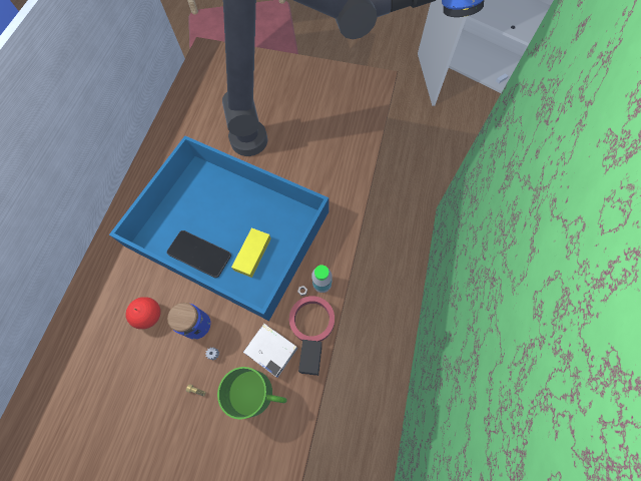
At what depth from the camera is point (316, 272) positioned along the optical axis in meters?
0.80

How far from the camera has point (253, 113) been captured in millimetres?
905

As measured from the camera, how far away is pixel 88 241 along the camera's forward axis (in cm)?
104.7

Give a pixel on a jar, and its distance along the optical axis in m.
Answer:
(188, 321), 0.758 m

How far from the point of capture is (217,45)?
1177 millimetres

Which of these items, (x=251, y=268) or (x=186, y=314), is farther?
(x=251, y=268)

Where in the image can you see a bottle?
[322,279]

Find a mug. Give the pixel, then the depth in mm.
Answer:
(245, 393), 794 mm

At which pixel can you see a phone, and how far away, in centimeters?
(199, 254), 90.6 centimeters

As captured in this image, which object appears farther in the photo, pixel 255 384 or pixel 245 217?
pixel 245 217

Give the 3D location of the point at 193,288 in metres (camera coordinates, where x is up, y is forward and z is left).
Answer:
(-0.110, 0.886, 0.292)

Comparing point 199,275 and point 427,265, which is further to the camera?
point 427,265

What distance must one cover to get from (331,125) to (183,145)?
0.39 meters

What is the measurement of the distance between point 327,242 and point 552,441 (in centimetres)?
57.3

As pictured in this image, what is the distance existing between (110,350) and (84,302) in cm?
13.5

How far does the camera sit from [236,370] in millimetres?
742

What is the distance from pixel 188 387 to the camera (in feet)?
2.59

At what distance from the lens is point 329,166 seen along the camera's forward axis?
1.00 meters

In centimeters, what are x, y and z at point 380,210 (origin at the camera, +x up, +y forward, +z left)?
(13.8, 179.2, -27.8)

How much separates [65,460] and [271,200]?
68.7 centimetres

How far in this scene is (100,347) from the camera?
840 millimetres
